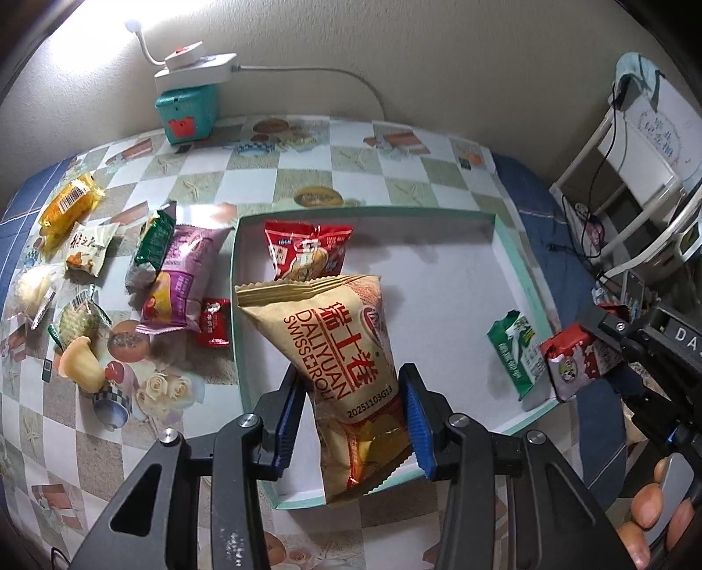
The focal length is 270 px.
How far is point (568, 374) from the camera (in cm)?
12.5
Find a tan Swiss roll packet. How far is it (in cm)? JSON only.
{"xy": [327, 323], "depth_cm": 9.5}
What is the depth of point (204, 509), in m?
0.137
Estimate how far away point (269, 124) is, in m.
0.328
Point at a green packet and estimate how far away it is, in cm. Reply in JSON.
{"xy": [513, 337], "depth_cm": 21.6}
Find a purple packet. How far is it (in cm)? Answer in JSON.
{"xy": [174, 301], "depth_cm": 17.0}
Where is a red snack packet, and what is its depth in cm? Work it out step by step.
Position in the image: (306, 252)
Endpoints: (268, 249), (344, 253)
Size in the image = sqrt((344 - 268)^2 + (253 - 249)^2) = 76 px
Actual size: about 5.9 cm
Distance from the camera = focal length * actual size / size in the image = 270 * 5.9 / 76 = 21.0 cm
